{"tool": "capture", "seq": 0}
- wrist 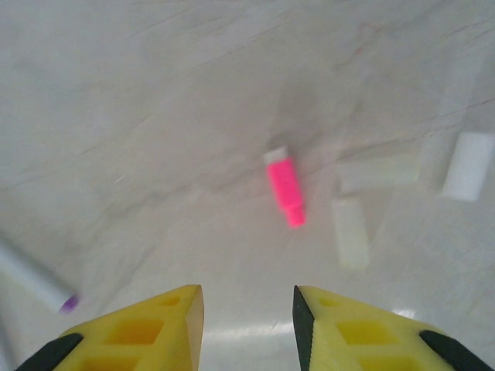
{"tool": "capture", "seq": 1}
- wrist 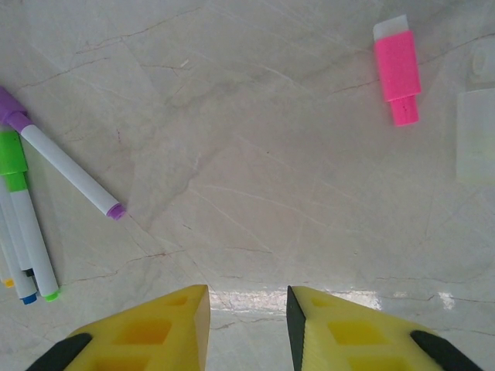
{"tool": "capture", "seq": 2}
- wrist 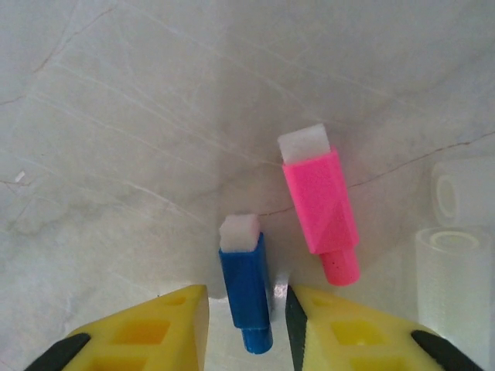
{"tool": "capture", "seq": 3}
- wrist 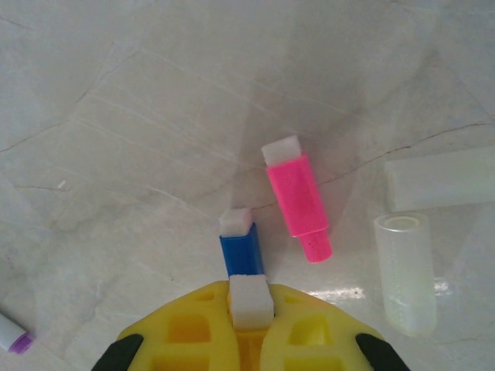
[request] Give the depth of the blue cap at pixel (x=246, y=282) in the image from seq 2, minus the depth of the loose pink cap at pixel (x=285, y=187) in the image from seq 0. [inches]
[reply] -2.9 inches
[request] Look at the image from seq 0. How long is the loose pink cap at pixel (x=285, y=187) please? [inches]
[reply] 1.7 inches
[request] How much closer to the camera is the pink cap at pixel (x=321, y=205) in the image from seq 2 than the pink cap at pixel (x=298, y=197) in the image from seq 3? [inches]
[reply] 0.8 inches
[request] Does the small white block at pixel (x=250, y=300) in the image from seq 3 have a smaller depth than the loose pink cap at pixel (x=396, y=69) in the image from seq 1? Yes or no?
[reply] Yes
